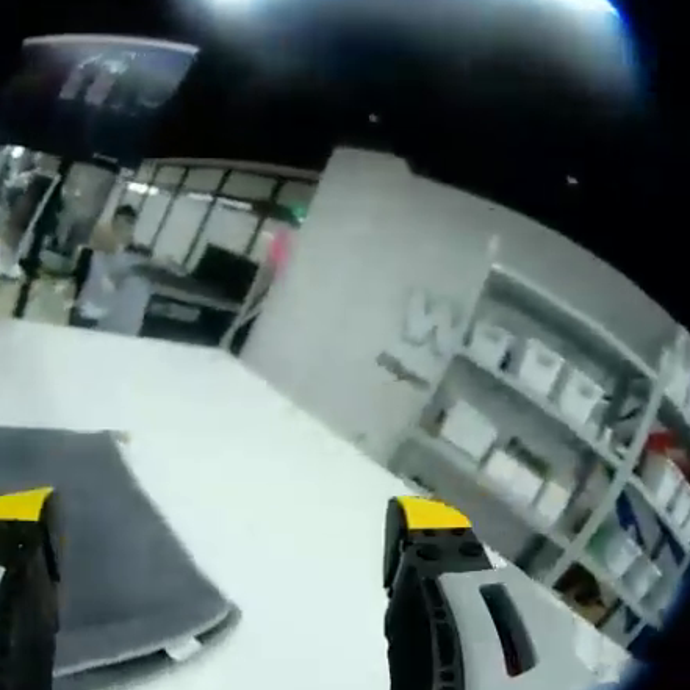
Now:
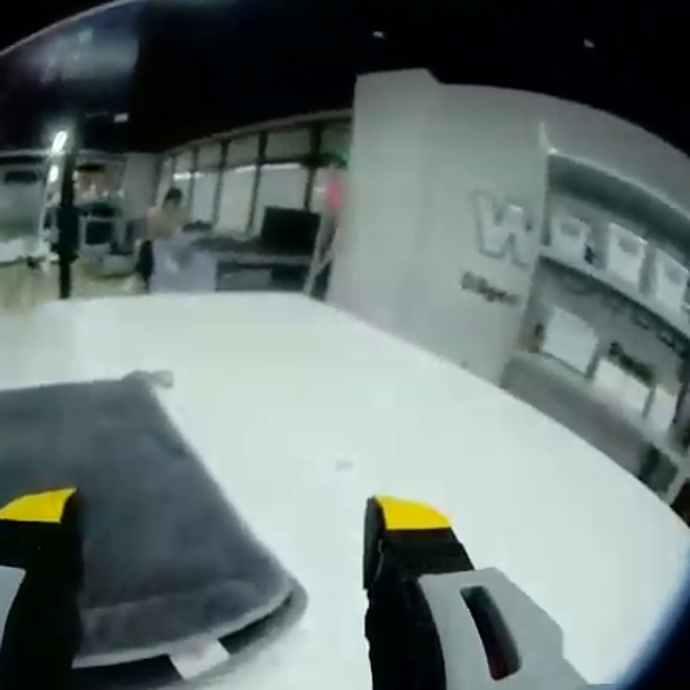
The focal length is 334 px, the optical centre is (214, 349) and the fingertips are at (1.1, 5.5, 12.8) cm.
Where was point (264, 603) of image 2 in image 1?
[209, 619]
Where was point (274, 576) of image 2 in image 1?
[215, 601]
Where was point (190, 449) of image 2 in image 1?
[148, 498]
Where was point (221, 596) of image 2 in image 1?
[174, 613]
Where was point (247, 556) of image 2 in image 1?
[195, 586]
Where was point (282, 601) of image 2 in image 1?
[223, 618]
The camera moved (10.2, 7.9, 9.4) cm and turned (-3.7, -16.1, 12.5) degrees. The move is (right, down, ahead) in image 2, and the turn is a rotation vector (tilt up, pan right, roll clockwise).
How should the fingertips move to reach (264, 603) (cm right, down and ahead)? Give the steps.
Same point in image 1: (209, 619)
Lens distortion: too large to triangulate
Depth ≈ 16.0 cm
Right of the camera ≈ 3.0 cm
Down from the camera ≈ 15.6 cm
From the fingertips = (right, down, depth) - fingertips = (3.0, 15.6, 16.0) - (1.1, 5.5, 12.8) = (1.9, 10.1, 3.2) cm
Would the fingertips close on that exact spot? no
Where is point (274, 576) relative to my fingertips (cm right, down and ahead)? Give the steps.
Same point in image 1: (215, 601)
Lens distortion: too large to triangulate
Depth ≈ 18.3 cm
Right of the camera ≈ 4.0 cm
Down from the camera ≈ 15.1 cm
From the fingertips = (right, down, depth) - fingertips = (4.0, 15.1, 18.3) - (1.1, 5.5, 12.8) = (2.9, 9.6, 5.5) cm
Would the fingertips close on that exact spot? no
